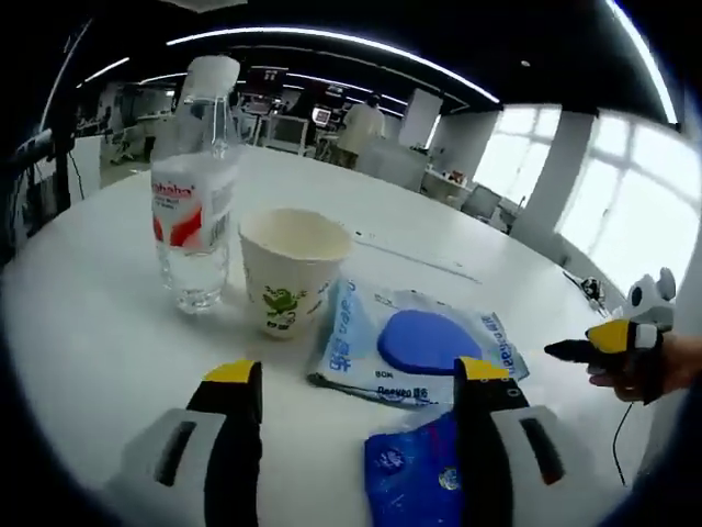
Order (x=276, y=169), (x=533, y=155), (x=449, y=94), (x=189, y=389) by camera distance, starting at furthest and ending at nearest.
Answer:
(x=449, y=94) > (x=533, y=155) > (x=276, y=169) > (x=189, y=389)

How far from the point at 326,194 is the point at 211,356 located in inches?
16.75

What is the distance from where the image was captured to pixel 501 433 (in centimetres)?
4.8

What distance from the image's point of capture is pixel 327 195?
1.612 feet

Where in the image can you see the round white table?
[99,340]

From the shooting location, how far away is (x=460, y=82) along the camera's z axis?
330.1 cm

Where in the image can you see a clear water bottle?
[195, 187]

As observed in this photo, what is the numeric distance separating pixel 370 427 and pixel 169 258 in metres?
0.174

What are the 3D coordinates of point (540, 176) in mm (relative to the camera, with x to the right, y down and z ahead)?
(2431, -1130, 2215)

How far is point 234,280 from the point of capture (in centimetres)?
19.6

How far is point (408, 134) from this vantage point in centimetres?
500.1

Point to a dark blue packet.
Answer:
[411, 478]

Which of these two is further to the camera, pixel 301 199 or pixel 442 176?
pixel 442 176

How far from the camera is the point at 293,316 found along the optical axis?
14.8 centimetres

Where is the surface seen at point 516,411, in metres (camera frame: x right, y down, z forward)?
(0.058, 0.055, 0.057)

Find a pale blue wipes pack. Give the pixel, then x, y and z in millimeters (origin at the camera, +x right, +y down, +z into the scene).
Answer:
(422,346), at (57, 75, 188)

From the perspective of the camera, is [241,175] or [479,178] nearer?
[241,175]

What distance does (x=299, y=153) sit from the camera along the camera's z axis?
2.220 meters

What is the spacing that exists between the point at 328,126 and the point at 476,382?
3.504 meters

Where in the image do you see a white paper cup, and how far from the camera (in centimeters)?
(287, 269), 12.1 centimeters

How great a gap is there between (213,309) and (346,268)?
160 millimetres

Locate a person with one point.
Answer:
[357, 130]

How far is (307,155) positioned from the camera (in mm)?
2330
